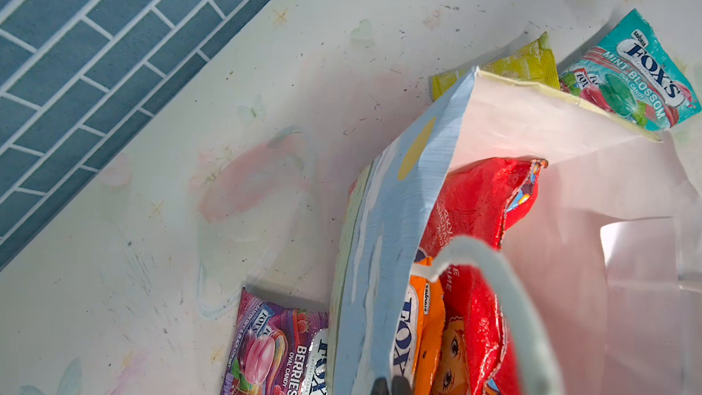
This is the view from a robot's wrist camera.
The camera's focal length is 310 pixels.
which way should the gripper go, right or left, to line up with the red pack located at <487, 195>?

right

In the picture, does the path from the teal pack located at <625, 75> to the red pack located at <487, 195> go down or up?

down

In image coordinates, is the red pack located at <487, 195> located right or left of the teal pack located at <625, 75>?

left

